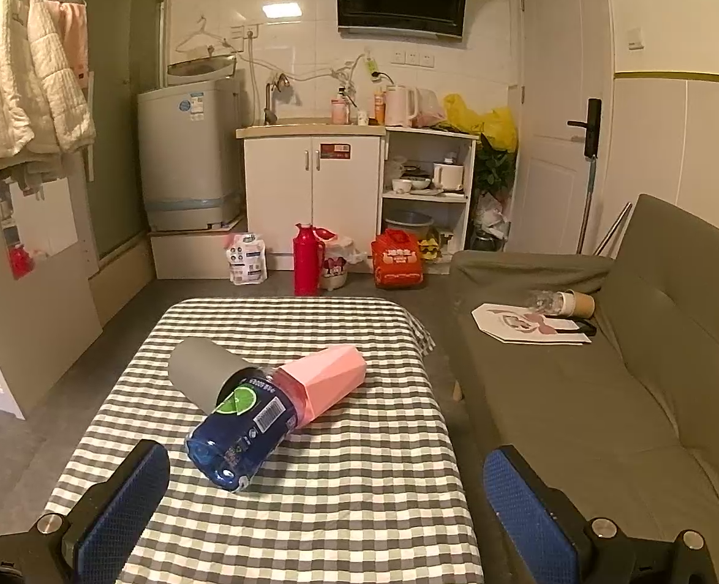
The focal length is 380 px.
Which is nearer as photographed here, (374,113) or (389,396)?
(389,396)

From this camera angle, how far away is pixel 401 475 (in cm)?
32.0

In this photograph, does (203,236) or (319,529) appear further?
(203,236)

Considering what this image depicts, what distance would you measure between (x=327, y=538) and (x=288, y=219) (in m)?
1.843

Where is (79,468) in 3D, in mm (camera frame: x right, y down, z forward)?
(-287, 175, 276)

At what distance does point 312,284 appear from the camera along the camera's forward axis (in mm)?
1752

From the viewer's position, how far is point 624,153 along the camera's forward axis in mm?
1043

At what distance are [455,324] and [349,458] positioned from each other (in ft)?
2.585

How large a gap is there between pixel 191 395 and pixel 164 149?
1767 millimetres

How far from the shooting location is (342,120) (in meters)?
1.855

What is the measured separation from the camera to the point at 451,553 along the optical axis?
0.241 metres

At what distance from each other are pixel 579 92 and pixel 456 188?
924 mm

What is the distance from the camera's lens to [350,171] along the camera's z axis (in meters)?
1.869

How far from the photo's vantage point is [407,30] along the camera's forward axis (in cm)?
180.2

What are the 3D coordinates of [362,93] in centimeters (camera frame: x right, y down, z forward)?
(4.0, -119.8, 204.6)

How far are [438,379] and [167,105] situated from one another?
1793 mm

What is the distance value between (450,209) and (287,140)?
100.3 centimetres

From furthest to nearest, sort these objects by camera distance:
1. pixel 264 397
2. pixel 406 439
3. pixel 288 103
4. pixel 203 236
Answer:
pixel 288 103, pixel 203 236, pixel 406 439, pixel 264 397

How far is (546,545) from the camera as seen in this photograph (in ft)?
0.212

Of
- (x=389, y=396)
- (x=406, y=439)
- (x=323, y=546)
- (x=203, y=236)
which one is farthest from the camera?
(x=203, y=236)

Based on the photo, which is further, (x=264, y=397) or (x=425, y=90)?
(x=425, y=90)

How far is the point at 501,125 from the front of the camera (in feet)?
6.171

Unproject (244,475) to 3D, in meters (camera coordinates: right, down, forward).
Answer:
(-0.094, 0.150, 0.272)
